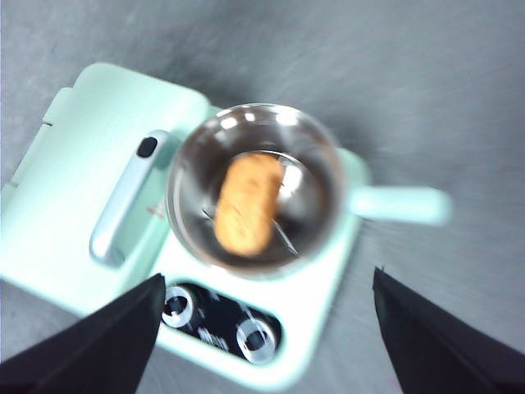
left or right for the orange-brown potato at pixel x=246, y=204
left
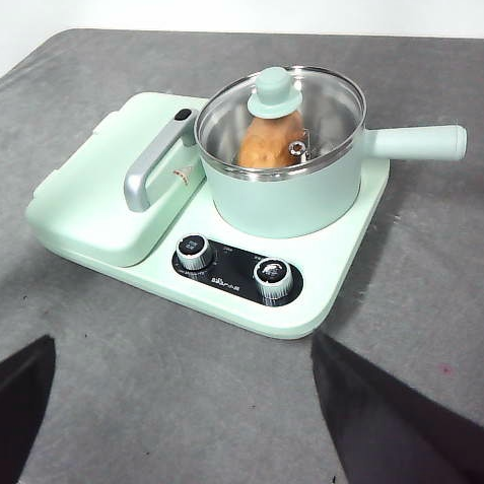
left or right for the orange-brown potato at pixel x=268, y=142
right
